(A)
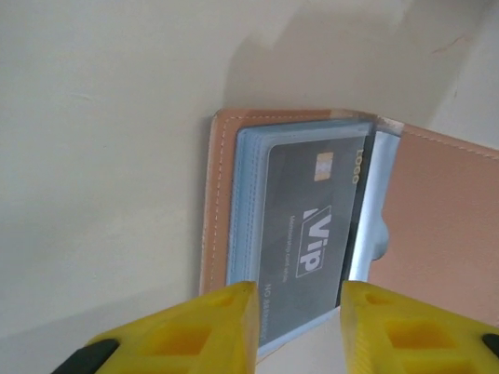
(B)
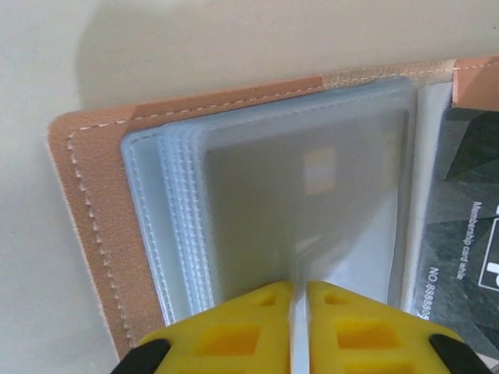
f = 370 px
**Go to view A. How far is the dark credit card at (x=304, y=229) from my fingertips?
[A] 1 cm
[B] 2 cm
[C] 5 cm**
[C]

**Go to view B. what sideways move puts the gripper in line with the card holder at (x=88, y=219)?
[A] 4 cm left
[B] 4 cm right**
[A]

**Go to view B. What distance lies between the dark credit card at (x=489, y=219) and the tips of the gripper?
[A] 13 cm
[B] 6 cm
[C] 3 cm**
[B]

